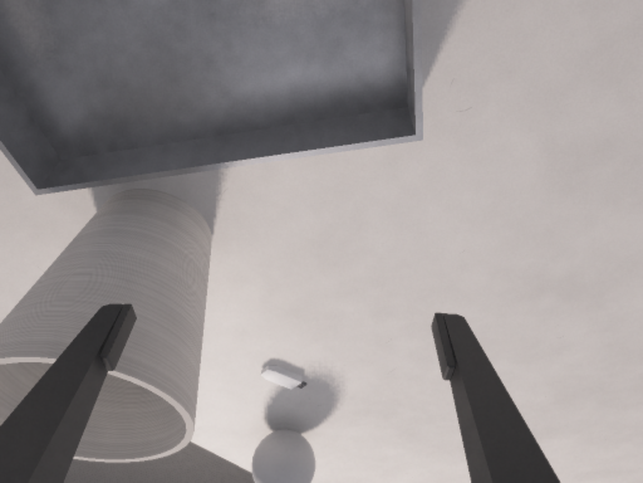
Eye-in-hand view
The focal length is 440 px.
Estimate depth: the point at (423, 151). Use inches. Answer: It's roughly 8.0in from the lens.
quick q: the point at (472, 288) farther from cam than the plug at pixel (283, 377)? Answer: No
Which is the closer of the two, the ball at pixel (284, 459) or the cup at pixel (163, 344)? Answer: That would be the cup.
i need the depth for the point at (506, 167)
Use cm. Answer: 21.0cm, roughly.
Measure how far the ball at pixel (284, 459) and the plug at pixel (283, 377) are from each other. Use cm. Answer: Just about 8.6cm.
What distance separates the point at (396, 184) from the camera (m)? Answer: 0.217m from the camera.
